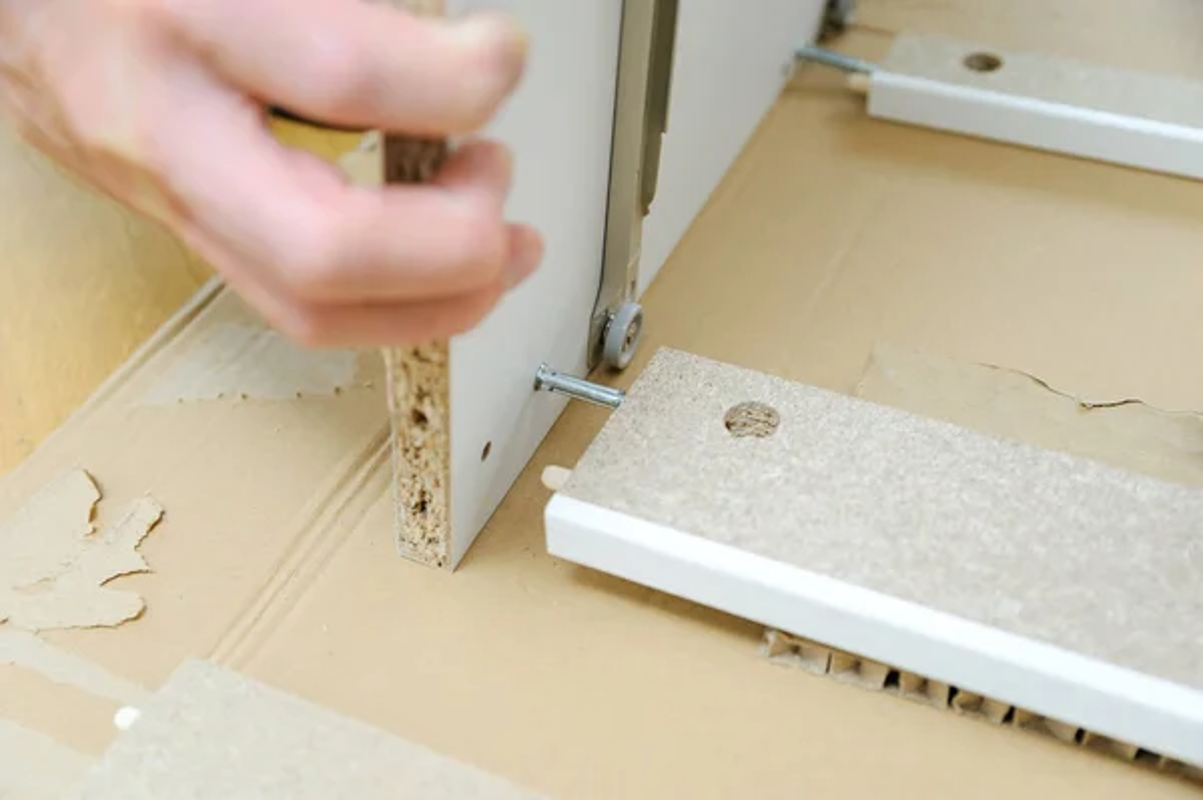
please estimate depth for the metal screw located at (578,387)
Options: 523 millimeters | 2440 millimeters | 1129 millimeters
523 millimeters
